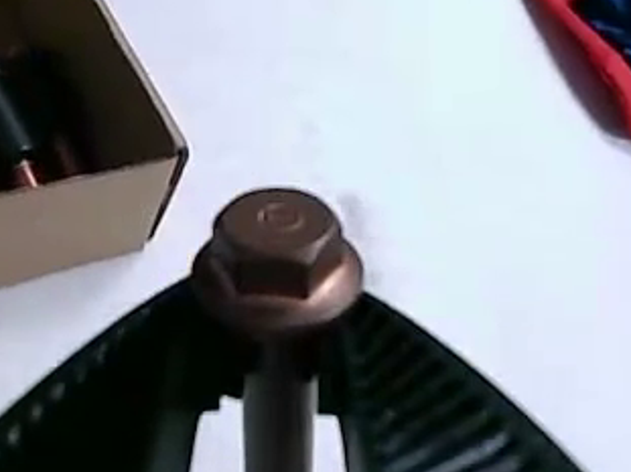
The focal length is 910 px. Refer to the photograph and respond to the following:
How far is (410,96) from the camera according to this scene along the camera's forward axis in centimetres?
42.6

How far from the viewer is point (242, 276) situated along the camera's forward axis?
120mm

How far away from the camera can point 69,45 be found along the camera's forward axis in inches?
12.96

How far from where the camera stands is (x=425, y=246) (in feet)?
1.220

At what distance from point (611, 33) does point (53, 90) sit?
0.302 metres

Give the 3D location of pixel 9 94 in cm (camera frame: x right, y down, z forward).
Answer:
(-10.6, -4.9, 31.4)

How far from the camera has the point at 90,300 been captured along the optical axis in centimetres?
30.2

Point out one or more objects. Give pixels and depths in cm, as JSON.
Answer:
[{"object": "copper bolt", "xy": [276, 341], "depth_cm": 12.1}]

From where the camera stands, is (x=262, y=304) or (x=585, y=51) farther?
(x=585, y=51)

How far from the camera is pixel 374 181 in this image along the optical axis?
38.3 cm

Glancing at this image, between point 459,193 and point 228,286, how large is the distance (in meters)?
0.287

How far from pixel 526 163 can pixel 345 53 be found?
9.9 centimetres

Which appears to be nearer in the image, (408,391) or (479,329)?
(408,391)

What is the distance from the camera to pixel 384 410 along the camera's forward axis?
107 millimetres

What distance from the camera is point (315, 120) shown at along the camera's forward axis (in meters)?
0.392

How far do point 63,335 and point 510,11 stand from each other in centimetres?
32.0

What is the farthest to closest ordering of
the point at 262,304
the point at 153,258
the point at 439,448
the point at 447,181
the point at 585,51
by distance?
the point at 585,51, the point at 447,181, the point at 153,258, the point at 262,304, the point at 439,448

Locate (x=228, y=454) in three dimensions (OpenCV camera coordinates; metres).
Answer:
(-0.027, 0.066, 0.289)
